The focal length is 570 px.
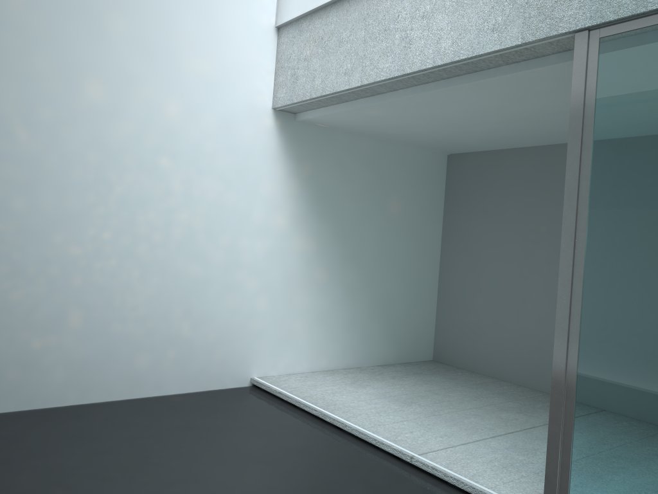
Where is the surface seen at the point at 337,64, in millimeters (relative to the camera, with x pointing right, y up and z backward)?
(52, 1064, -3717)

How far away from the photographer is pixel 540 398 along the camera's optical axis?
14.3ft

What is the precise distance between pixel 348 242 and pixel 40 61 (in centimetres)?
262

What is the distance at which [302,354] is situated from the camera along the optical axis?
458 centimetres

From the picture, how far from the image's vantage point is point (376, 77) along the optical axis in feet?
11.1

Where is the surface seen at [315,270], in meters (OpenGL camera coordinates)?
(-0.11, -0.35, -4.63)

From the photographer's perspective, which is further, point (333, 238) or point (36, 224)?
point (333, 238)

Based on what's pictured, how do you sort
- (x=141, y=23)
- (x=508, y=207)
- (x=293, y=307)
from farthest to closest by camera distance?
(x=508, y=207) > (x=293, y=307) > (x=141, y=23)

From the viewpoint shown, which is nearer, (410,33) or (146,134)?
(410,33)

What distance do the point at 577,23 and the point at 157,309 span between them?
9.82ft

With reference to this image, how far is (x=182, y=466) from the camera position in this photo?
108 inches

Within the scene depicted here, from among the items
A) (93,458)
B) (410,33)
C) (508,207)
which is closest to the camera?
(93,458)

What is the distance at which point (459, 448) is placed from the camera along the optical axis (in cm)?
313

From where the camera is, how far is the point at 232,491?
8.32 feet

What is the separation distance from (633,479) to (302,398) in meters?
2.20

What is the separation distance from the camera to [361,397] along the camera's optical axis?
401 cm

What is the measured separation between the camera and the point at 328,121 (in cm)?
445

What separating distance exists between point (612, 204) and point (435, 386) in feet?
8.56

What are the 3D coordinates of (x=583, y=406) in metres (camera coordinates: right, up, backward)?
(1.02, -0.72, -2.28)

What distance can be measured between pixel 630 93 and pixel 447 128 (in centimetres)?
218

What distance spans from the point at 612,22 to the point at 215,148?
2.65m

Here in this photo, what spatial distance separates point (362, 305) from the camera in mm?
4949
